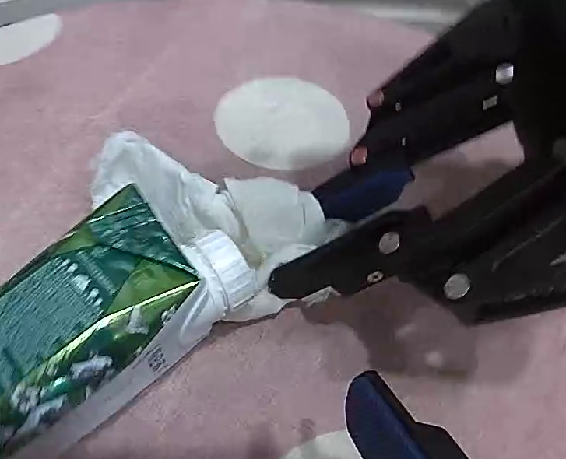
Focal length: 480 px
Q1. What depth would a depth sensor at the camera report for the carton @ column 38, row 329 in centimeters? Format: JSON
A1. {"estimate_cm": 11}

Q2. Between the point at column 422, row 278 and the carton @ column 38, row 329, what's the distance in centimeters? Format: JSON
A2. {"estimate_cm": 10}

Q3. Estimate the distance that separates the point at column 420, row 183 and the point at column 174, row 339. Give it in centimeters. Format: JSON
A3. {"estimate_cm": 14}

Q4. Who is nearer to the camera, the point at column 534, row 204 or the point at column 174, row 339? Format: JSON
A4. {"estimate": "point at column 534, row 204"}

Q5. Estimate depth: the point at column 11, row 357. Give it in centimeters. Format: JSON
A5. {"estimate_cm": 11}

